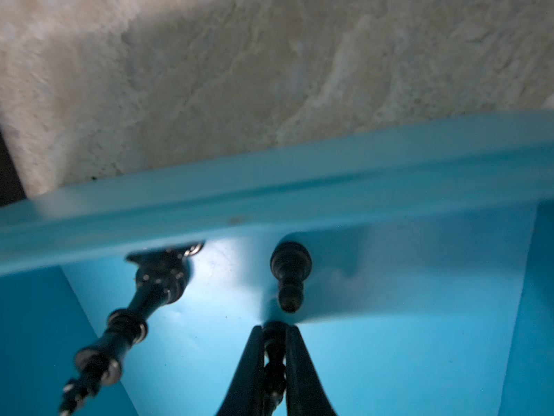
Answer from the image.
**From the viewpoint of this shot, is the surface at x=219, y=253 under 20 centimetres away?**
Yep

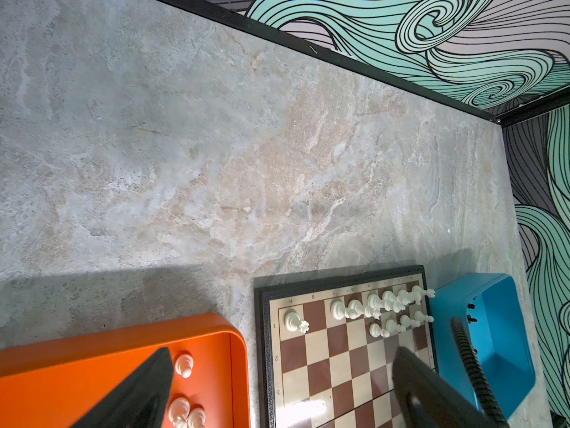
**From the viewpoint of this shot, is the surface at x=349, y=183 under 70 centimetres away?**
Yep

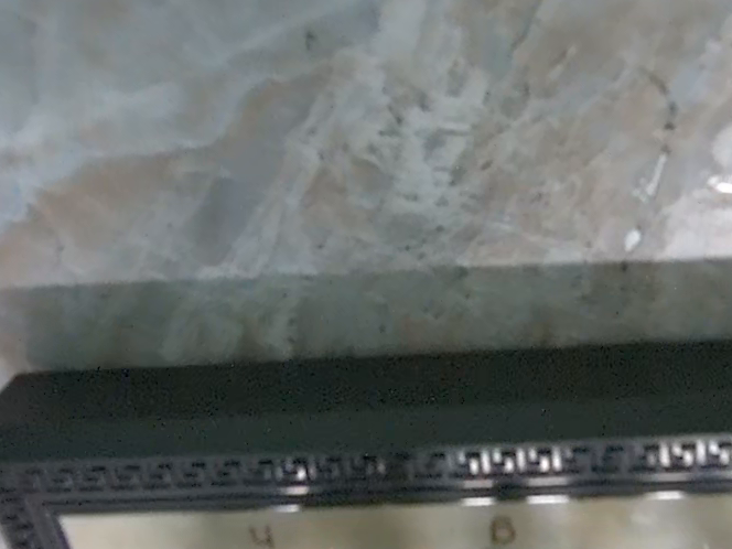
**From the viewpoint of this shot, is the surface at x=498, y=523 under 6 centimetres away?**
Nope

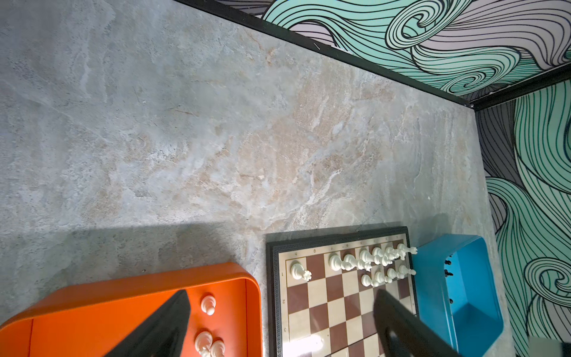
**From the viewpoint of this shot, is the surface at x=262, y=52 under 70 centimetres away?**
Yep

